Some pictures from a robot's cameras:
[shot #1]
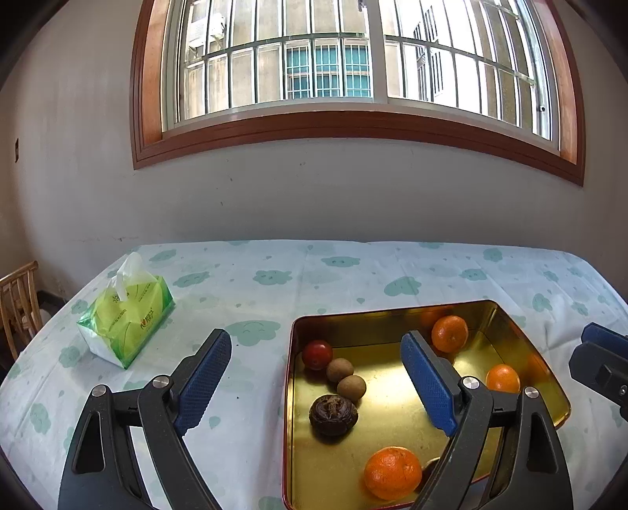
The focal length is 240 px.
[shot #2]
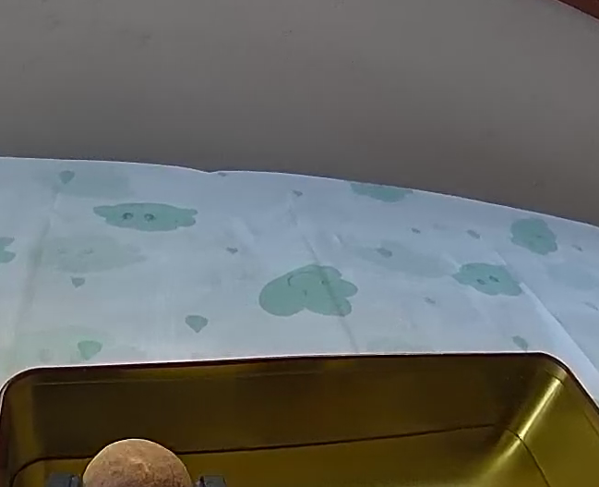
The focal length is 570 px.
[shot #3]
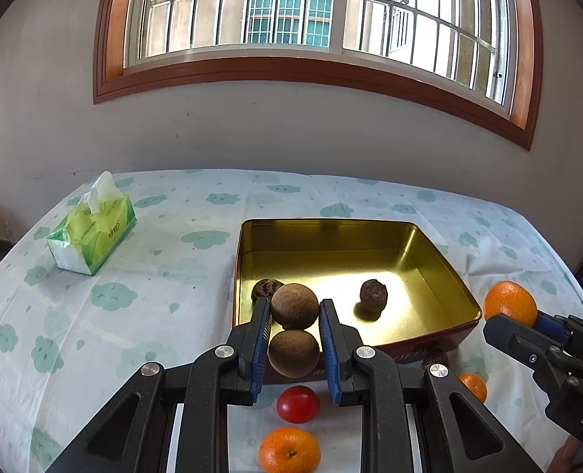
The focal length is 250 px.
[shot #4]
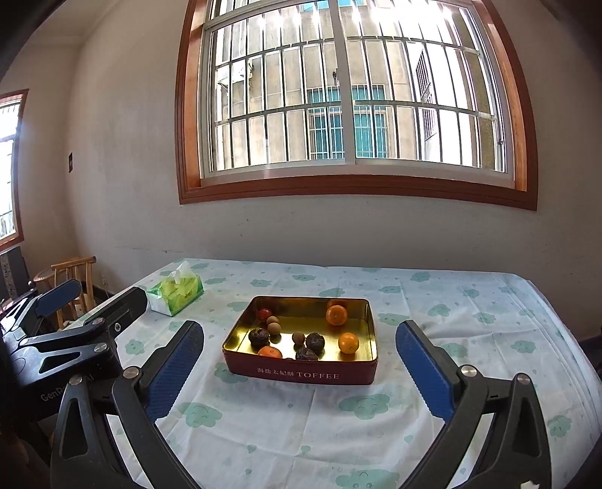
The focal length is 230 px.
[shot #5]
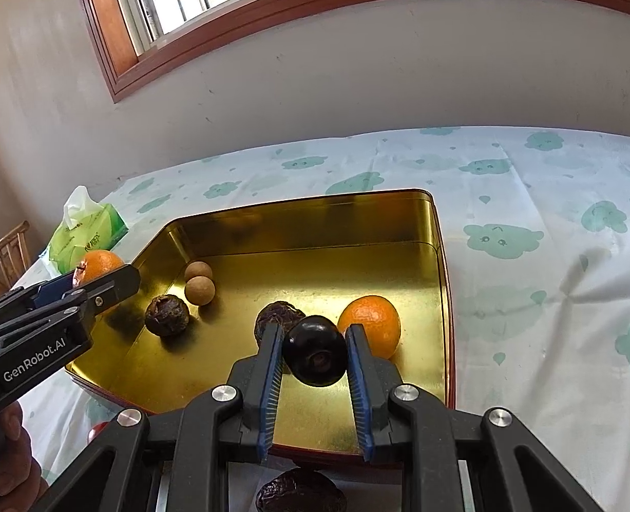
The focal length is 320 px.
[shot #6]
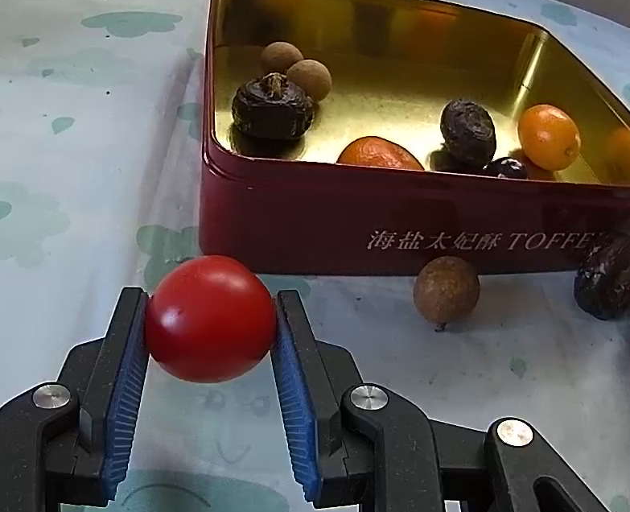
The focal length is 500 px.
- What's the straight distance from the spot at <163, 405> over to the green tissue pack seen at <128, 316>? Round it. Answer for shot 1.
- 25 cm.
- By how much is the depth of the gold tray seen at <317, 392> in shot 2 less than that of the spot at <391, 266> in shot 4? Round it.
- 58 cm.
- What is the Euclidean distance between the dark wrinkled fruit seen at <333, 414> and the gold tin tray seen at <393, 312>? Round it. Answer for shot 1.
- 12 cm.
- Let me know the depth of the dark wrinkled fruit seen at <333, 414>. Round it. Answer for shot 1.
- 16 cm.
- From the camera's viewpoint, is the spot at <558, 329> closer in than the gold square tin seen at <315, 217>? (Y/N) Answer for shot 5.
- Y.
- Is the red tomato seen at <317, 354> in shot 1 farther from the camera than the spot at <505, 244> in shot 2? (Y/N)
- N.
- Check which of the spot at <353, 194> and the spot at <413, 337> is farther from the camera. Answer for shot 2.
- The spot at <353, 194>.
